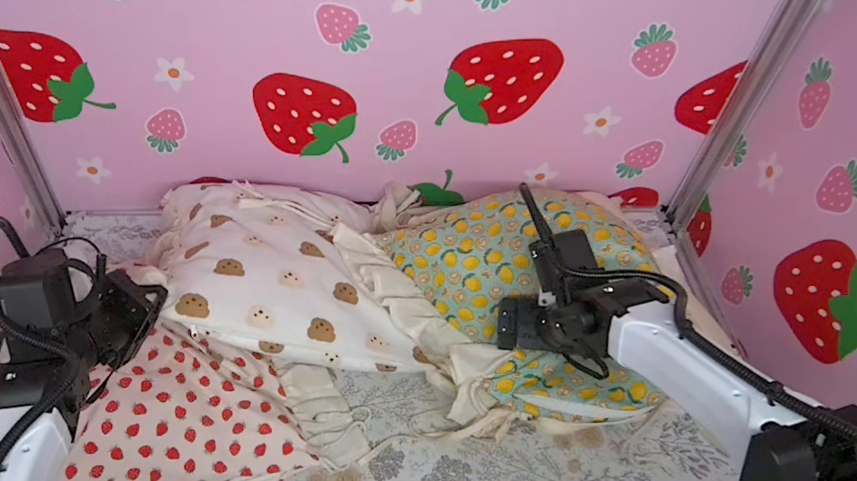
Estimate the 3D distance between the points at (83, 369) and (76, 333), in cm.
6.3
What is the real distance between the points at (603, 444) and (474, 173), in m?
0.536
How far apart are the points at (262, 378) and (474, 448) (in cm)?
32.4
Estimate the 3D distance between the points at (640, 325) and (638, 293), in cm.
5.6
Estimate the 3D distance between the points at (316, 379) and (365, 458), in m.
0.143
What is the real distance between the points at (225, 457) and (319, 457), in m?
0.129
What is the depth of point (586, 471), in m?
0.924
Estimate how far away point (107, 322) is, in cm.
68.3
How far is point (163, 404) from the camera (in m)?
0.898
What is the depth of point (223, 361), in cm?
95.4
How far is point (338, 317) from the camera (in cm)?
89.5
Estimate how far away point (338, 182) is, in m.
1.238
